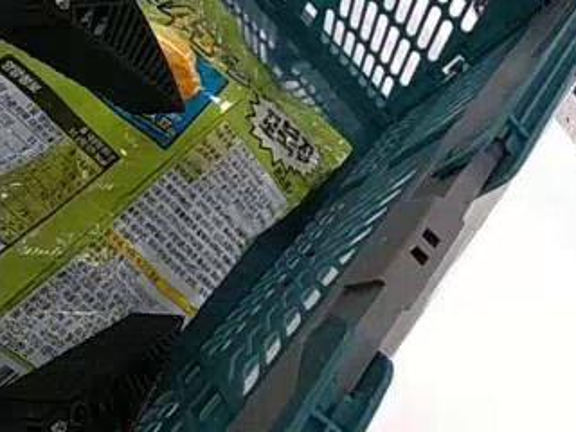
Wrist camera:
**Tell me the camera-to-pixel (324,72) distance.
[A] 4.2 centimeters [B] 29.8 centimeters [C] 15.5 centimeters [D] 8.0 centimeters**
B

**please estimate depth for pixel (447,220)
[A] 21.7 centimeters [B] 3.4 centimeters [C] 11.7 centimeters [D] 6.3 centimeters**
C

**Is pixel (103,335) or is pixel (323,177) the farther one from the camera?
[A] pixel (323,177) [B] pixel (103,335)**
A

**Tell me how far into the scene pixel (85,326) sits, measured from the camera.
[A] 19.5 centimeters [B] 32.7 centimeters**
A

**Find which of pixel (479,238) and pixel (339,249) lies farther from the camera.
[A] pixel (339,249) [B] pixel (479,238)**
B

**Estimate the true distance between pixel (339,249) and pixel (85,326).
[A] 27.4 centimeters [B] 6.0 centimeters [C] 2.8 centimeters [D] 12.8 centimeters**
D

